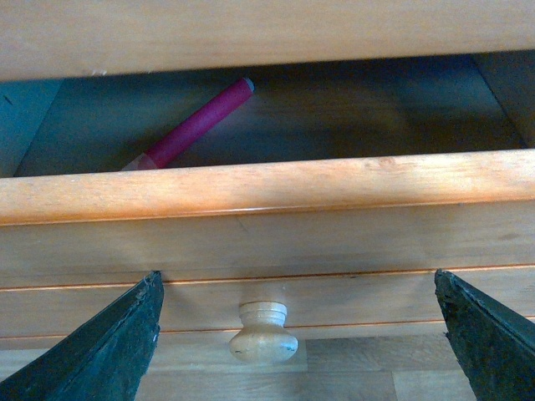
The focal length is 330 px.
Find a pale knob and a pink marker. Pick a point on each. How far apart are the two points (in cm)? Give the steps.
Pale knob: at (263, 332), depth: about 10.3 cm
Pink marker: at (196, 124), depth: about 21.8 cm
Gap in the image plane: about 10.3 cm
Depth gap = 21.8 - 10.3 = 11.5 cm
Distance = sqrt(gap in the image plane^2 + depth gap^2) = sqrt(10.3^2 + 11.5^2) = 15.4 cm
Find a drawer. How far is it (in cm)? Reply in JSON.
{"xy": [267, 188], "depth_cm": 7.0}
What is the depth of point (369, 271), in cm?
9.6
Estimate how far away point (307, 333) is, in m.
0.14
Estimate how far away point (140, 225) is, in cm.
7.7
